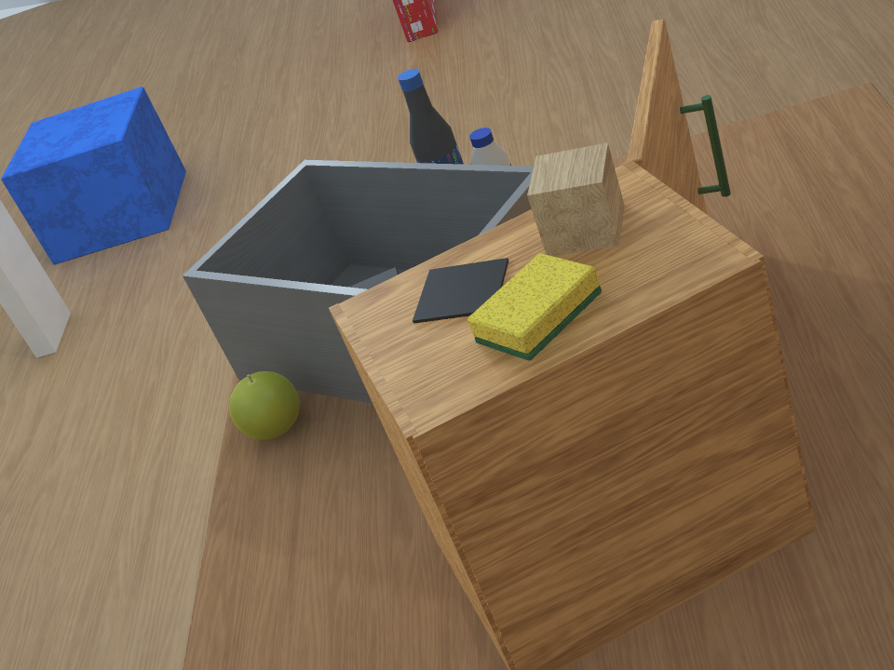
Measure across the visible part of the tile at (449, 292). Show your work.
True size ≈ 7.1 cm
Opposite edges: (420, 297), (502, 284)
Size in pixels = √((502 - 420)² + (297 - 284)²) = 83 px
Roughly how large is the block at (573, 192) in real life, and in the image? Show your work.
True size ≈ 8.5 cm
Opposite edges: (566, 151), (585, 251)
Size in pixels = √((585 - 566)² + (251 - 151)²) = 102 px
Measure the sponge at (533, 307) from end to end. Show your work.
True size ≈ 9.6 cm
Opposite edges: (490, 347), (581, 264)
Size in pixels = √((581 - 490)² + (347 - 264)²) = 123 px
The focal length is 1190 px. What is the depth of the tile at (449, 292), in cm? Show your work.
Depth = focal length · true size / size in pixels = 1190 · 7.1 / 83 = 101.8 cm
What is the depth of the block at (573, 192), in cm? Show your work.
Depth = focal length · true size / size in pixels = 1190 · 8.5 / 102 = 99.2 cm
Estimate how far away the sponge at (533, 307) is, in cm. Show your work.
Depth = focal length · true size / size in pixels = 1190 · 9.6 / 123 = 92.9 cm
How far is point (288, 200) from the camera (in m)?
1.574
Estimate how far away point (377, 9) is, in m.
4.339
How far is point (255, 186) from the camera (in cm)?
348.5
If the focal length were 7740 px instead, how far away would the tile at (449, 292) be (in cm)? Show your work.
Depth = focal length · true size / size in pixels = 7740 · 7.1 / 83 = 662.1 cm
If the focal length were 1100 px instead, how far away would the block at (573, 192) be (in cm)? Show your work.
Depth = focal length · true size / size in pixels = 1100 · 8.5 / 102 = 91.7 cm
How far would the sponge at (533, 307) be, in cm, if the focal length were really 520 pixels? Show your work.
Depth = focal length · true size / size in pixels = 520 · 9.6 / 123 = 40.6 cm
